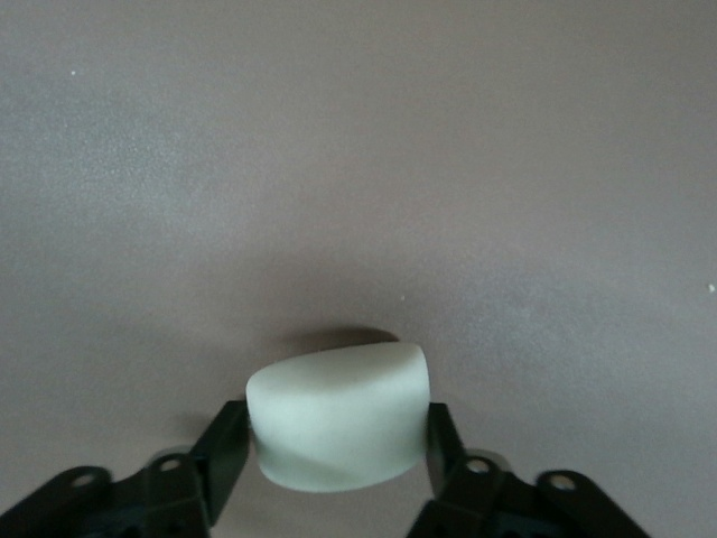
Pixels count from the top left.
Point to the cream-white bun. Don't guess: give "missing" if it isn't shown. (336, 416)
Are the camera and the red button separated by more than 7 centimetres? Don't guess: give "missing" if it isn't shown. missing
